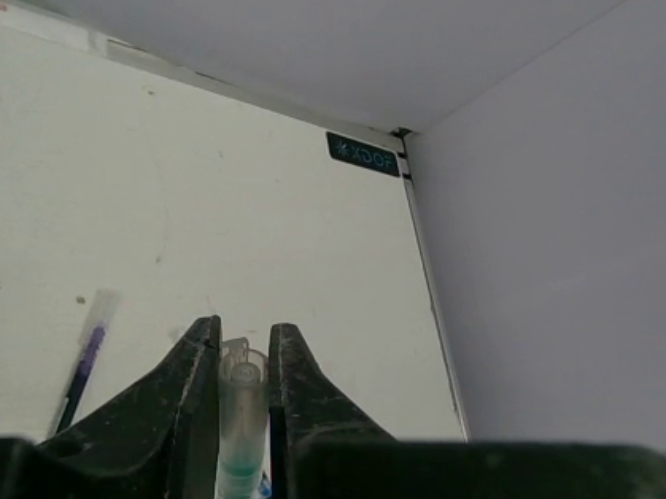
dist the spot at pixel [151, 278] to the spot at pixel [425, 45] (millimeters): 373
depth reading for the spot at pixel [638, 352] (millimeters): 590
distance to the spot at pixel [623, 356] minus distance to the spot at pixel [151, 278] (millimeters): 132
